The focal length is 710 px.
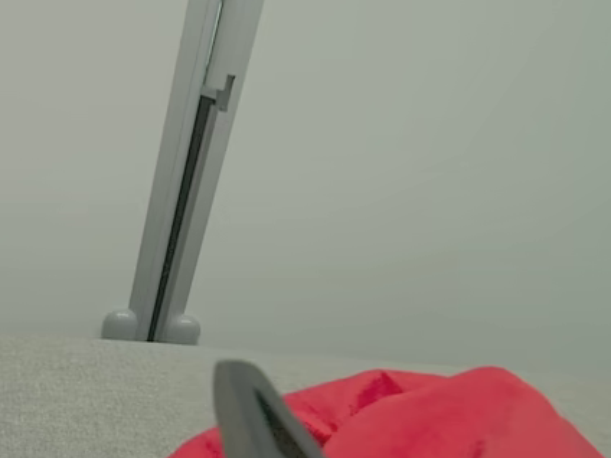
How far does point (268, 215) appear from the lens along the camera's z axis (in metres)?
0.797

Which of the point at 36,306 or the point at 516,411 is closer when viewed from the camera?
the point at 516,411

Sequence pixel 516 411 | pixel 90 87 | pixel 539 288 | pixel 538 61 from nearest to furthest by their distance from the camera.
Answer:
pixel 516 411 < pixel 90 87 < pixel 538 61 < pixel 539 288

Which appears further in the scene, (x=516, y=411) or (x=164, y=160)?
(x=164, y=160)

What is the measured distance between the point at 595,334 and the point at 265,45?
0.581 m

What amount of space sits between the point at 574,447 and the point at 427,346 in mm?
634

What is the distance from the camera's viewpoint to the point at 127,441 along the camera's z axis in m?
0.330

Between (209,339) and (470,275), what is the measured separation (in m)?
0.315

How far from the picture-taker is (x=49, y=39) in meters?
0.647

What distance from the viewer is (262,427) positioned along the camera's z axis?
0.298ft

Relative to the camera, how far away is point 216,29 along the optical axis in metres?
0.715

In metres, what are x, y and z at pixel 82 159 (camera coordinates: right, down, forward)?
(-0.217, -0.074, 0.696)

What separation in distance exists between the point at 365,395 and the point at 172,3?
1.588 ft

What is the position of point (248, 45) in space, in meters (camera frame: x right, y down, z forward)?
(-0.057, -0.177, 0.726)

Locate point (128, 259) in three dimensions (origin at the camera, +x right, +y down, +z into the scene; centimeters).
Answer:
(-18.4, 3.0, 75.2)

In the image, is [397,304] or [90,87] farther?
[397,304]

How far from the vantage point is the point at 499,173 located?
2.878 feet

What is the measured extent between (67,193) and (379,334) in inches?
16.44

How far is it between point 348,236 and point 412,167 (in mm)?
97

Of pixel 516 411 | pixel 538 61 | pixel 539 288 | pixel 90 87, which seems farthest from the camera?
pixel 539 288

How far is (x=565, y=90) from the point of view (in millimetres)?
868

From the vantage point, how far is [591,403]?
575 mm

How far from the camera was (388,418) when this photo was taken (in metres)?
0.290
